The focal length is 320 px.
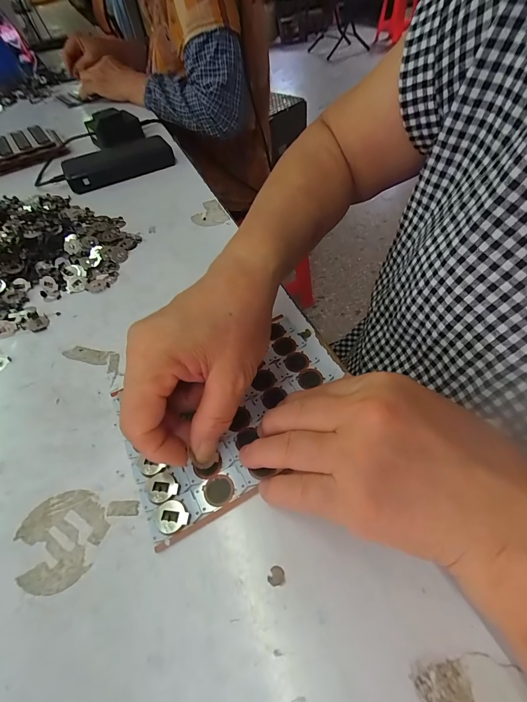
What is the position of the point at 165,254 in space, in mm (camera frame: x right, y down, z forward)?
(-110, -107, 356)

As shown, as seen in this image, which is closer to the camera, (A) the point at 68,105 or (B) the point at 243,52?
(B) the point at 243,52

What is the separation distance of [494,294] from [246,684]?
0.226 m

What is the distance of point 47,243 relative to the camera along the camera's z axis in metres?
0.351

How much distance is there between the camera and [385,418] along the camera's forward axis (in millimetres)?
139

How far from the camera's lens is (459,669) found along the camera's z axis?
0.461 feet

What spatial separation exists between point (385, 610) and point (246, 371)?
13.5 cm

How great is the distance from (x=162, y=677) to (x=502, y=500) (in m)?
0.169

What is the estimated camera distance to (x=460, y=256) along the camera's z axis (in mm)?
183

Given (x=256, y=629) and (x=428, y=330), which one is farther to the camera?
(x=428, y=330)

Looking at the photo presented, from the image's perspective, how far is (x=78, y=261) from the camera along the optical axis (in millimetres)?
340

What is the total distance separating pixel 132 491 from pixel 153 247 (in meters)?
0.265

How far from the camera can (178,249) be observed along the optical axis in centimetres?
35.9

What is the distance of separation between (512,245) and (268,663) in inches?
9.30

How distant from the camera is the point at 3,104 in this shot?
0.718 metres

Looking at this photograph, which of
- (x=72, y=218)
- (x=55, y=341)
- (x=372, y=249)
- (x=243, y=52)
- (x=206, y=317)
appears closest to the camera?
(x=206, y=317)

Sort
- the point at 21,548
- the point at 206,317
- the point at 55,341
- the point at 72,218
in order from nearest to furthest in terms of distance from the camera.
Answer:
the point at 206,317 → the point at 21,548 → the point at 55,341 → the point at 72,218

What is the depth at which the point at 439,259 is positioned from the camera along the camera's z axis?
0.197 metres

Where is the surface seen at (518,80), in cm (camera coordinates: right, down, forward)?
(12.8, -13.6, 16.1)

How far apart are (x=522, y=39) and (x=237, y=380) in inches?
8.73

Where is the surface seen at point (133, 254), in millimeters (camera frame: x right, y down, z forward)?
(-144, -107, 354)

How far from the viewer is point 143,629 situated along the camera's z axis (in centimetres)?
15.8

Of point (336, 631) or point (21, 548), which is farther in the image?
point (21, 548)
